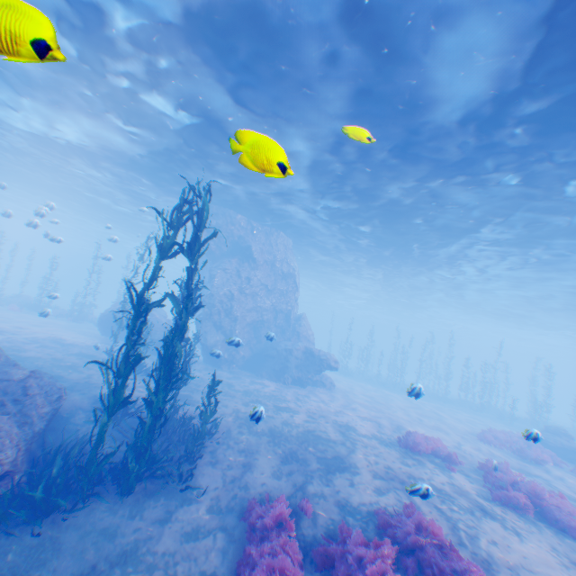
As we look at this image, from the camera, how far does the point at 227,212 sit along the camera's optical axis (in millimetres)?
24125

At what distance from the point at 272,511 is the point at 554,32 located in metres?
14.0

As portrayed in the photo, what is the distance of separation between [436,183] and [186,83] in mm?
12235

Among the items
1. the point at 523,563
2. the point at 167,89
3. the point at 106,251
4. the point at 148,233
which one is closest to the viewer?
the point at 523,563

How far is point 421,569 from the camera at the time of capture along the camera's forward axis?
19.7ft

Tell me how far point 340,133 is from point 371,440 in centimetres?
1373

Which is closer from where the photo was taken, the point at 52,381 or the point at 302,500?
the point at 302,500

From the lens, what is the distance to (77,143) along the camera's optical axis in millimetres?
19125

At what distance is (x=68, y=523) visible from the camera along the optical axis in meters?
6.61

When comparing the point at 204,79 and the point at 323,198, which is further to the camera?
the point at 323,198

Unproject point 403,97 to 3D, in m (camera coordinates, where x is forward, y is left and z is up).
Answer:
(10.09, -4.05, 6.67)

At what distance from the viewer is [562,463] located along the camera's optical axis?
1669 cm

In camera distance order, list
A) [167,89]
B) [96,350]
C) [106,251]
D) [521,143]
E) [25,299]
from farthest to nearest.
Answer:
[106,251]
[25,299]
[96,350]
[167,89]
[521,143]

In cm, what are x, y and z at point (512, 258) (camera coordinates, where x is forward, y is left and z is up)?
(2103, -1640, 214)

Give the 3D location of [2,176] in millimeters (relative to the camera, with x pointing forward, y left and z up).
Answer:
(30547, 30308, 11789)

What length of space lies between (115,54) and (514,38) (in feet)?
43.8

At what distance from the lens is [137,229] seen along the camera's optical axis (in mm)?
40000

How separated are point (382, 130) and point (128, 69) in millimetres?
10679

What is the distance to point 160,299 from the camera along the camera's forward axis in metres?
8.12

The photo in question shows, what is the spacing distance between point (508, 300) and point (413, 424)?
22.5 meters

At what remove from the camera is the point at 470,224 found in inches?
693

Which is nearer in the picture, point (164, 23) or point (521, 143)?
point (164, 23)

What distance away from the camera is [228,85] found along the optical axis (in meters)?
11.3
